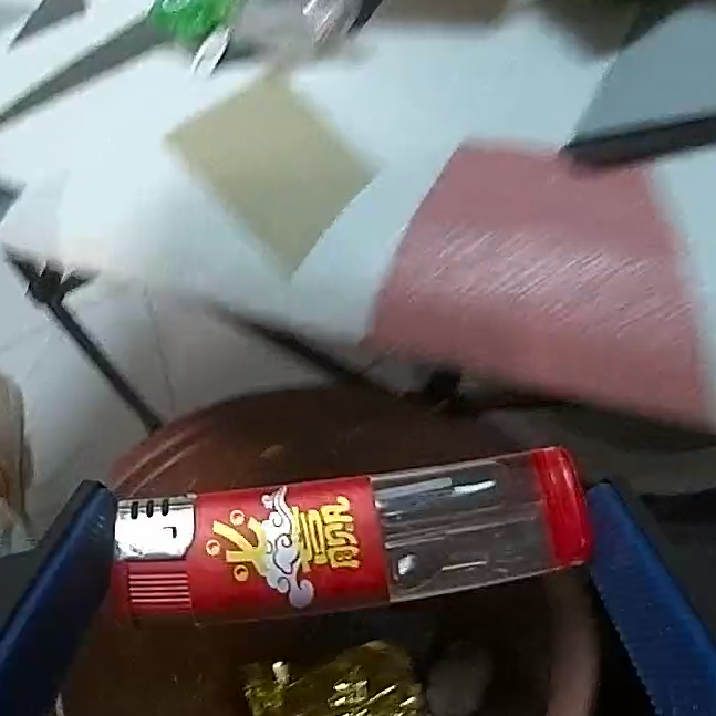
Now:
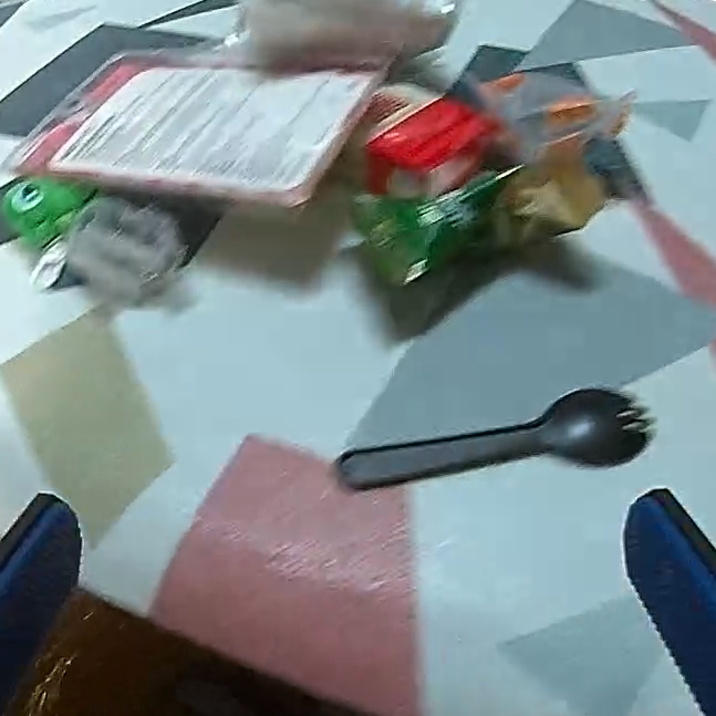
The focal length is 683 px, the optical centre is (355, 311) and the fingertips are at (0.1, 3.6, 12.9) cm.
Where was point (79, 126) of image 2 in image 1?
out of view
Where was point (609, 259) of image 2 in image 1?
out of view
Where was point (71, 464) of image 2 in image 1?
[259, 195]
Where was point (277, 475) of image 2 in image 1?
[499, 169]
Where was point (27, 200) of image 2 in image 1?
[179, 0]
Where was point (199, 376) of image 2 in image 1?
[394, 105]
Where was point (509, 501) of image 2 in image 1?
out of view
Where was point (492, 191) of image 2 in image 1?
out of view
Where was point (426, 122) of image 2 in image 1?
out of view
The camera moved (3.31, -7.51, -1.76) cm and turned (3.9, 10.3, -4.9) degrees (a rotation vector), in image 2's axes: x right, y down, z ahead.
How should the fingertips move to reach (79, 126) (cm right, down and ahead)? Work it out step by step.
Same point in image 1: out of view, so can't triangulate
Estimated depth ≈ 30.3 cm
Right of the camera ≈ -13.4 cm
Down from the camera ≈ -8.9 cm
Offset = (right, down, depth) − fingertips = (-13.4, -8.9, 30.3) − (0.1, 3.6, 12.9) = (-13.5, -12.5, 17.4) cm
Between the fingers? no
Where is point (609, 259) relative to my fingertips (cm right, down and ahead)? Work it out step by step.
Same point in image 1: out of view, so can't triangulate
Estimated depth ≈ 26.7 cm
Right of the camera ≈ 10.4 cm
Down from the camera ≈ -2.1 cm
Offset = (right, down, depth) − fingertips = (10.4, -2.1, 26.7) − (0.1, 3.6, 12.9) = (10.3, -5.7, 13.8) cm
Between the fingers? no
